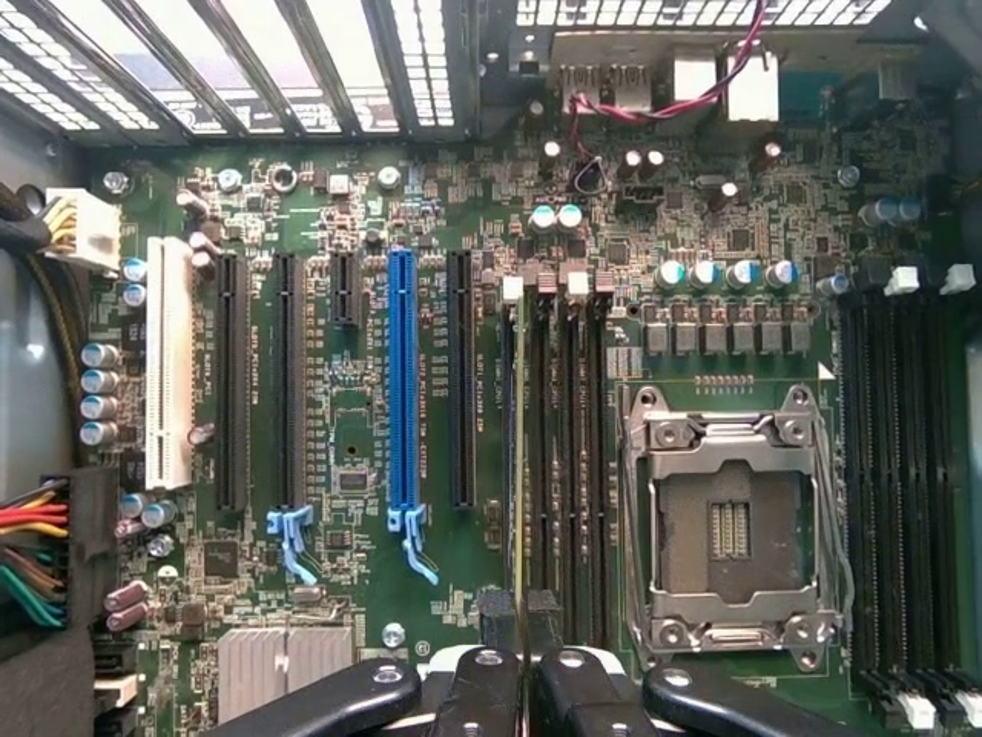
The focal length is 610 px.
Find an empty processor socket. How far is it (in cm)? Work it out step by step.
Position in the image: (729, 522)
Edges: (720, 411), (747, 649)
Size in pixels = sqrt((747 - 720)^2 + (649 - 411)^2) = 240 px
Physical size ≈ 8.5 cm
Distance = focal length * physical size / size in pixels = 610 * 8.5 / 240 = 21.6 cm
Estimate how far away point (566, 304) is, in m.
0.212
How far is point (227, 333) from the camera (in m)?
0.211
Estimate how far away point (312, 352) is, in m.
0.219
